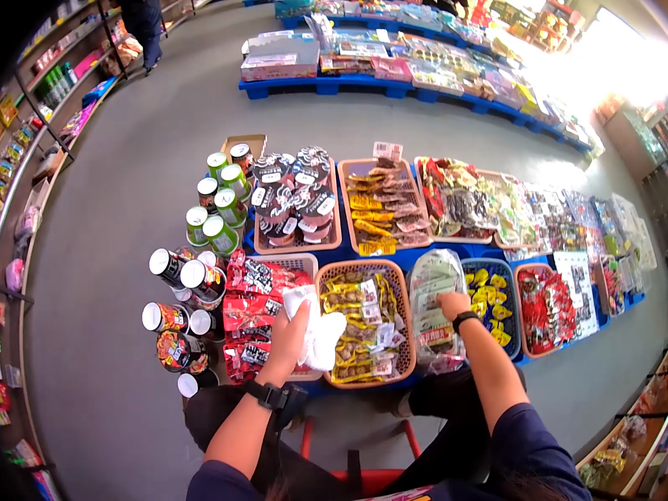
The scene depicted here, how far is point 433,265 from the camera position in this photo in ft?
2.194

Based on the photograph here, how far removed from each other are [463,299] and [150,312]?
29.96 inches

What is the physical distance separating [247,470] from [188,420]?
14.0cm

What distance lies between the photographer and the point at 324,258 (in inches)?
30.37

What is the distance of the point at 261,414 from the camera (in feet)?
1.008

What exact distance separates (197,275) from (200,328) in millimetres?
175

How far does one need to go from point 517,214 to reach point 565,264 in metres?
0.449

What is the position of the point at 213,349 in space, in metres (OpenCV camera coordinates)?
(-0.373, 0.296, 0.684)

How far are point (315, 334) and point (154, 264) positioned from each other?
0.453 m

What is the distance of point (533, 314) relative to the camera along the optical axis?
61.7cm

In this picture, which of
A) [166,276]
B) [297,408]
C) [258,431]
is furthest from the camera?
[166,276]

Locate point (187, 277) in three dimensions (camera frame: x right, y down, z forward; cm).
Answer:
(-34.6, 5.7, 53.2)

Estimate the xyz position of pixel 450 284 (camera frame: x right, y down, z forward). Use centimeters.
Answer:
(32.6, 9.2, 66.7)

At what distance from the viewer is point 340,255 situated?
0.771 m

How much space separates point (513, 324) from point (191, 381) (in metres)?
0.998

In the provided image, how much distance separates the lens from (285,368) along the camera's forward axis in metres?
0.343

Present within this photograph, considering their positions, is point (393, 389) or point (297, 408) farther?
point (393, 389)

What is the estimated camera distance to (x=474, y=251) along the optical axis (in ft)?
2.735

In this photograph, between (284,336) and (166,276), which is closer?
(284,336)

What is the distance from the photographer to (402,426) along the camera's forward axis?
0.714m

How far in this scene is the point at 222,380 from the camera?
0.667 m

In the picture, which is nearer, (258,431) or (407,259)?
(258,431)

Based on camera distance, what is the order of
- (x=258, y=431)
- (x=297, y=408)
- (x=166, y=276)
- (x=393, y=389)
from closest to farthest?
(x=258, y=431) < (x=297, y=408) < (x=166, y=276) < (x=393, y=389)
